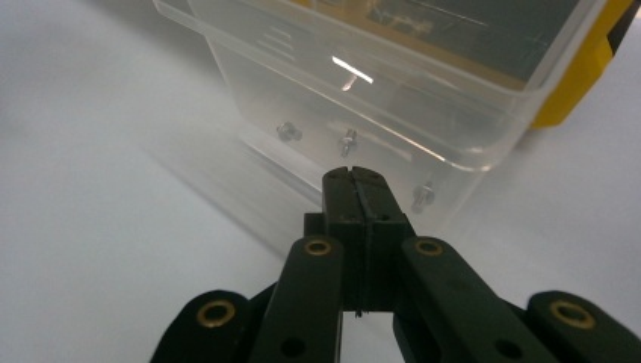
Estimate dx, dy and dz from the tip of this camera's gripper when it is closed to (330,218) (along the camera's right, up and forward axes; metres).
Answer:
(-0.006, -0.003, -0.031)

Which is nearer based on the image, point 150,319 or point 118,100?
point 150,319

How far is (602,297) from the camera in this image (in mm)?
136

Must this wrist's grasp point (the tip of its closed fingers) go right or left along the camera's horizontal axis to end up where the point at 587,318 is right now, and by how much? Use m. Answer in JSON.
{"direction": "right", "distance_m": 0.036}

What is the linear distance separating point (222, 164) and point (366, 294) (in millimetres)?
128

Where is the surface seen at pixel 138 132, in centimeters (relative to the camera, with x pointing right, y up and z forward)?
(-11.1, 3.0, 20.1)

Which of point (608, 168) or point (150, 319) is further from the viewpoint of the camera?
point (608, 168)

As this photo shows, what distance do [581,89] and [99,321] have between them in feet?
0.766

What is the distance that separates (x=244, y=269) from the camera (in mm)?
151

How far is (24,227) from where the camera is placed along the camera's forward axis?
0.170m

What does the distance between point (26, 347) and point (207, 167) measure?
0.109 metres

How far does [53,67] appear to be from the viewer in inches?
9.38

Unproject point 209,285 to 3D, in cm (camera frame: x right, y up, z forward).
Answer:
(-5.0, -4.7, 14.9)

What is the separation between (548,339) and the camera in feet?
0.178

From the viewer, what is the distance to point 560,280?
0.461 ft

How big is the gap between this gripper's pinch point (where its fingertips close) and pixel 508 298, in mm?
87

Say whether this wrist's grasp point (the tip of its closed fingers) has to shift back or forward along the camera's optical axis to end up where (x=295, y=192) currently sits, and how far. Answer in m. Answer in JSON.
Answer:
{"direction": "forward", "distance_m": 0.059}

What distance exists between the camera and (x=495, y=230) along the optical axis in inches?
6.06

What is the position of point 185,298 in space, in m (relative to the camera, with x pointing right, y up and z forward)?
(-0.060, -0.052, 0.146)

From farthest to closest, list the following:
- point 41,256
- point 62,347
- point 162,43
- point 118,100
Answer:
point 162,43 > point 118,100 > point 41,256 > point 62,347

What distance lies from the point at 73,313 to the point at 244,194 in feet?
0.300

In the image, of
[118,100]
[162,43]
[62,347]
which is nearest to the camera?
[62,347]

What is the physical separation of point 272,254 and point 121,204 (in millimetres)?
88

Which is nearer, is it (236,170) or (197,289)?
(197,289)

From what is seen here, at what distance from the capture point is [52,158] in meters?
0.194

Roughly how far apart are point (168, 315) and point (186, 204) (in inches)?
2.15

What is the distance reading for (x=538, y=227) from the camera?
154 millimetres
